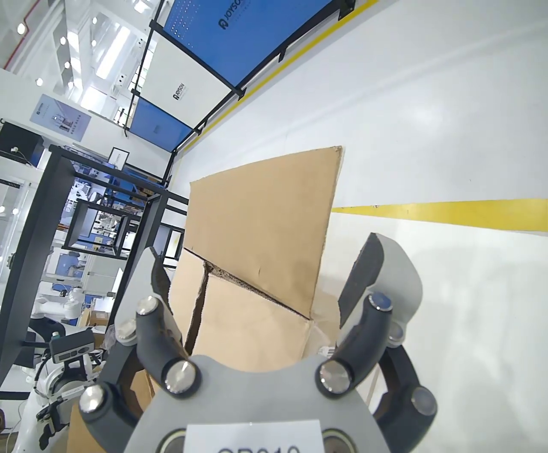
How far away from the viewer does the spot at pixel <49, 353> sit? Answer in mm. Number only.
308
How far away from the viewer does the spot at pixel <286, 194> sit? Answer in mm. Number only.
164
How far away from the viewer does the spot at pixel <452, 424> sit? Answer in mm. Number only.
167
